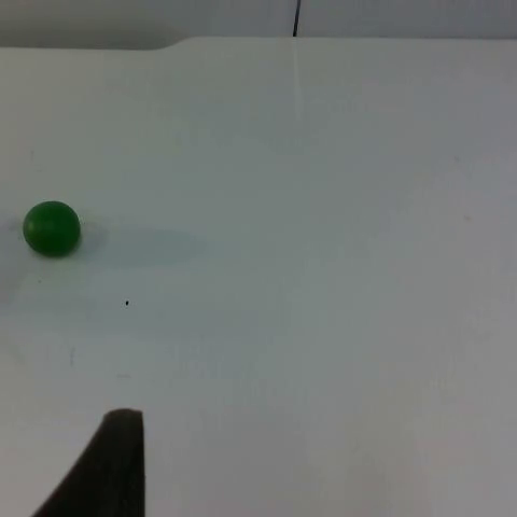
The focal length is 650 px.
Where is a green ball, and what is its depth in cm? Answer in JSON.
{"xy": [51, 223], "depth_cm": 50.0}
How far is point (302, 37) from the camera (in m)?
0.72
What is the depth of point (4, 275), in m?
0.51
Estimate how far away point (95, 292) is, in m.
0.50
